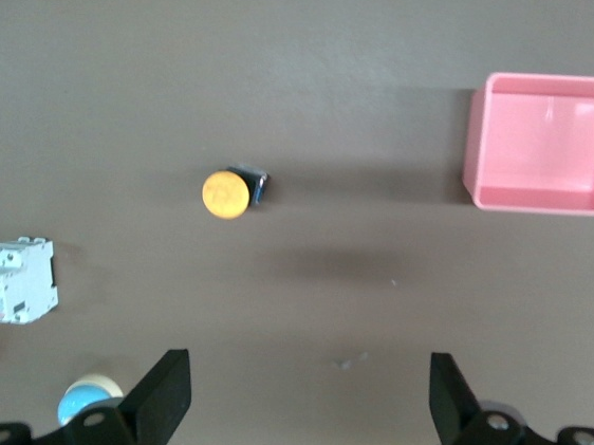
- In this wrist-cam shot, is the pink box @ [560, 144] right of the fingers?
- yes
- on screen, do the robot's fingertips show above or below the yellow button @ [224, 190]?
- below
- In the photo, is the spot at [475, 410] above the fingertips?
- no
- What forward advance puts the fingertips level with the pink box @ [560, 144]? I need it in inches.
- ~9.5 in
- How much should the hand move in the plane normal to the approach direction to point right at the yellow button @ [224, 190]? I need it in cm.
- left: 8.3 cm and up: 5.8 cm
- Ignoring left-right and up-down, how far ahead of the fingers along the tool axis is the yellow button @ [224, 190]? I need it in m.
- ~0.182 m
